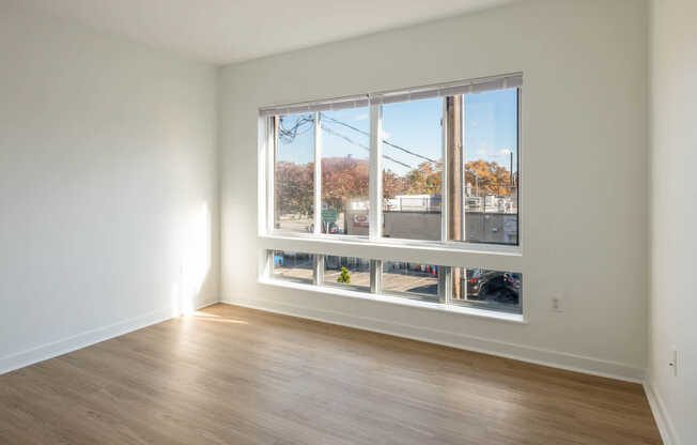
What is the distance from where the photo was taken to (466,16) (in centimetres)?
306

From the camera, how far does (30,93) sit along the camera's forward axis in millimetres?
2865

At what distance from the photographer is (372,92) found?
349 centimetres

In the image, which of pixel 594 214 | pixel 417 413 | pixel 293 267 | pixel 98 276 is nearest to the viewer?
pixel 417 413

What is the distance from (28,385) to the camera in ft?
8.43

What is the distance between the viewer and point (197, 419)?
2174 millimetres

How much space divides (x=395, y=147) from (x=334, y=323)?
175 centimetres

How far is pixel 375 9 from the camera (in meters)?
2.98

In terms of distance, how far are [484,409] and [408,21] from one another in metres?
2.86

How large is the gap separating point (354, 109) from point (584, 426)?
2.95 meters

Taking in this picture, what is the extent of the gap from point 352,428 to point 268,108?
3142 millimetres

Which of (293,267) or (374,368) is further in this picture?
(293,267)

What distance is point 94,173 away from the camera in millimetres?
3270

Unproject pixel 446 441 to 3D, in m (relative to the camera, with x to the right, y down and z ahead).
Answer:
(0.49, 1.09, 1.99)

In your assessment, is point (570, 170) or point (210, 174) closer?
point (570, 170)

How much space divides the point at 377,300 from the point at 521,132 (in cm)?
182

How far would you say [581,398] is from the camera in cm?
240

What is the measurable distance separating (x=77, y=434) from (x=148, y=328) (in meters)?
1.67

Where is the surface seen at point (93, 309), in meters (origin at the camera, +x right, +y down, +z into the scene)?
(-2.12, 0.73, 3.31)

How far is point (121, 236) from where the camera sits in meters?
3.50

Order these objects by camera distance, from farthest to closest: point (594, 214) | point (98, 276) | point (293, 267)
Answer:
point (293, 267) > point (98, 276) > point (594, 214)

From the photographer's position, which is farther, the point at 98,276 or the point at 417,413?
the point at 98,276

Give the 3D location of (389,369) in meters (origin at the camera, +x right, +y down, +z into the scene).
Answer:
(0.29, 1.04, 2.81)
